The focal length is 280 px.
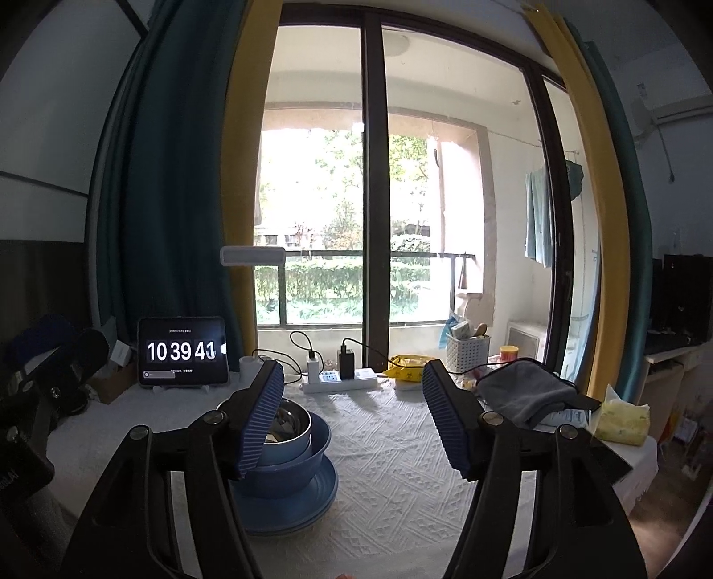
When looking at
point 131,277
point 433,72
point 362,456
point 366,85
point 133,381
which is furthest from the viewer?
point 433,72

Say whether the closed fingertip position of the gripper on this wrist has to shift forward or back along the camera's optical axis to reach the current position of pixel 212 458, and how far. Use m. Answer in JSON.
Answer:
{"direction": "back", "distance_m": 0.073}

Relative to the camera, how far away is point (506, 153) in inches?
47.43

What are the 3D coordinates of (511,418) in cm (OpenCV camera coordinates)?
(30.1, 24.1, 41.6)

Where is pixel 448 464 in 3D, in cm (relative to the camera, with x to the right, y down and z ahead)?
(15.0, 27.2, 34.9)

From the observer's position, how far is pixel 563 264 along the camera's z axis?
908 millimetres

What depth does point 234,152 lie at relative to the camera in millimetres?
575

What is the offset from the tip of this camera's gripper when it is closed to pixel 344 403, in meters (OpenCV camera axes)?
(-0.020, 0.214, 0.447)

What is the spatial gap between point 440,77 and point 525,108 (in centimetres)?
56.2

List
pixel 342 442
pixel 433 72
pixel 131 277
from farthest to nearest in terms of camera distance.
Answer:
pixel 433 72 → pixel 131 277 → pixel 342 442

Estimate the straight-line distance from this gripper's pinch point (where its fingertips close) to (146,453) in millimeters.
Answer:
99

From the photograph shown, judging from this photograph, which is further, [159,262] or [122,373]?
[159,262]

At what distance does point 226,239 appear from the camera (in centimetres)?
61.3

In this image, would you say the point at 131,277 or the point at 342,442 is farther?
the point at 131,277

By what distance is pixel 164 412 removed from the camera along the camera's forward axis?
1.442ft

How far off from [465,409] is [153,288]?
77.4 cm

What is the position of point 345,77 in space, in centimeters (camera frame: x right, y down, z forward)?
(-2.6, -78.8, 78.5)

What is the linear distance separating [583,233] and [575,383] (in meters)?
1.21

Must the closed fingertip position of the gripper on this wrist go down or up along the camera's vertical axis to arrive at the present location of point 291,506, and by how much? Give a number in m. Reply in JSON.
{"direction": "down", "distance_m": 0.223}

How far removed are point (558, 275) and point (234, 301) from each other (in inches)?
47.29

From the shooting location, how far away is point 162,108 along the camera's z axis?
0.51 m

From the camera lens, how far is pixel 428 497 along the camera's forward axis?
28.5 cm

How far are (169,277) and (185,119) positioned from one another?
443mm

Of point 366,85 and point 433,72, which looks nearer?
point 366,85

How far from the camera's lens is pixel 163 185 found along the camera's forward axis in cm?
56.6

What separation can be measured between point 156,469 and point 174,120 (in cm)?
84.0

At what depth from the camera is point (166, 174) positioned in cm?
56.4
